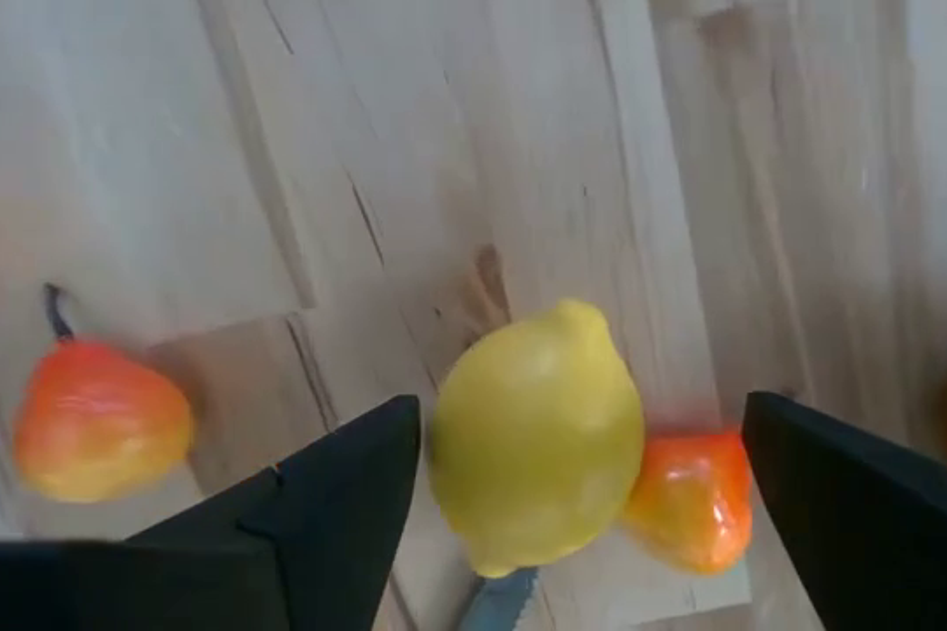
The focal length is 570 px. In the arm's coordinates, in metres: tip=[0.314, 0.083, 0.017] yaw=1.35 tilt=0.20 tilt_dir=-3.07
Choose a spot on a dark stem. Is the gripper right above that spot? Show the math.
Dark stem: pixel (55, 316)
Where the gripper would land: (594, 414)
Gap right in the picture ~ -0.128 m
Gap up in the picture ~ 0.014 m
Picture right, in the arm's axes = (cos(yaw), sin(yaw)) = (cos(1.35), sin(1.35)) = (0.219, 0.976)
Picture up, in the arm's axes = (-sin(yaw), cos(yaw)) = (-0.976, 0.219)
Move = gap right * picture right + gap up * picture up = -0.128 * (0.219, 0.976) + 0.014 * (-0.976, 0.219) = (-0.042, -0.122) m
New position = tip + move = (0.314, 0.083) + (-0.042, -0.122) = (0.272, -0.039) m
Distance to move = sqrt((-0.042)**2 + (-0.122)**2) = 0.129 m
Lined up (within 0.02 m)? 0.129 >= 0.02, so no
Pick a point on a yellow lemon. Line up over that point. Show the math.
Yellow lemon: pixel (535, 435)
Where the gripper would land: (594, 414)
Gap right in the picture ~ -0.010 m
Gap up in the picture ~ -0.001 m
Picture right, in the arm's axes = (cos(yaw), sin(yaw)) = (cos(1.35), sin(1.35)) = (0.219, 0.976)
Picture up, in the arm's axes = (-sin(yaw), cos(yaw)) = (-0.976, 0.219)
Move = gap right * picture right + gap up * picture up = -0.010 * (0.219, 0.976) + (-0.001) * (-0.976, 0.219) = (-0.001, -0.010) m
New position = tip + move = (0.314, 0.083) + (-0.001, -0.010) = (0.313, 0.073) m
Distance to move = sqrt((-0.001)**2 + (-0.010)**2) = 0.010 m
Lined up to begin with (within 0.02 m)? 0.010 < 0.02, so yes
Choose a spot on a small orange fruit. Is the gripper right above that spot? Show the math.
Small orange fruit: pixel (690, 500)
Where the gripper would land: (594, 414)
Gap right in the picture ~ 0.021 m
Gap up in the picture ~ -0.021 m
Picture right, in the arm's axes = (cos(yaw), sin(yaw)) = (cos(1.35), sin(1.35)) = (0.219, 0.976)
Picture up, in the arm's axes = (-sin(yaw), cos(yaw)) = (-0.976, 0.219)
Move = gap right * picture right + gap up * picture up = 0.021 * (0.219, 0.976) + (-0.021) * (-0.976, 0.219) = (0.025, 0.016) m
New position = tip + move = (0.314, 0.083) + (0.025, 0.016) = (0.339, 0.099) m
Distance to move = sqrt(0.025**2 + 0.016**2) = 0.030 m
Lined up (within 0.02 m)? 0.030 >= 0.02, so no
